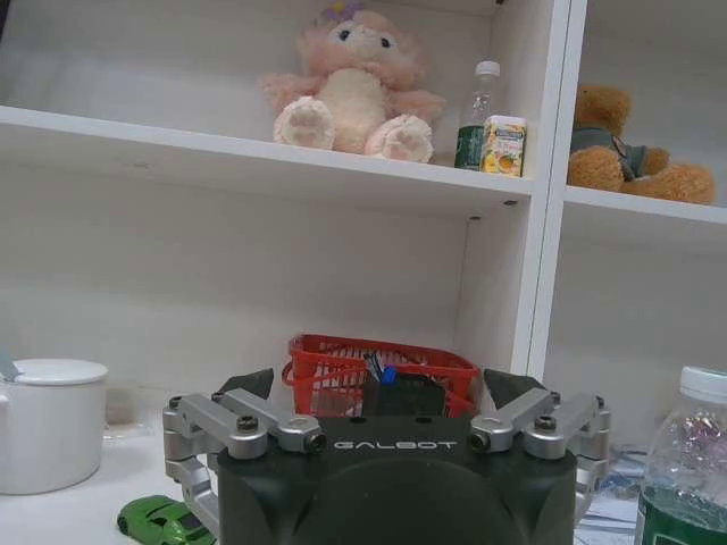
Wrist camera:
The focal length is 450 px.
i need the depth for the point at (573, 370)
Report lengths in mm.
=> about 743 millimetres
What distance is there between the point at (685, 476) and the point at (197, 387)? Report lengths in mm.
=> about 631 millimetres
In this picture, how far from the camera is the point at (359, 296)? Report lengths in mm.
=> about 724 millimetres
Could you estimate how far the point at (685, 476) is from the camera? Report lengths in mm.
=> about 290 millimetres
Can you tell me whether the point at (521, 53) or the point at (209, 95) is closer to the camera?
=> the point at (521, 53)
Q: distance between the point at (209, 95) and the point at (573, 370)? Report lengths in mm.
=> about 750 millimetres
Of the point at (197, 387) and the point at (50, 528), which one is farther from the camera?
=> the point at (197, 387)
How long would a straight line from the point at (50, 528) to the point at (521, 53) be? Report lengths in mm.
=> about 699 millimetres
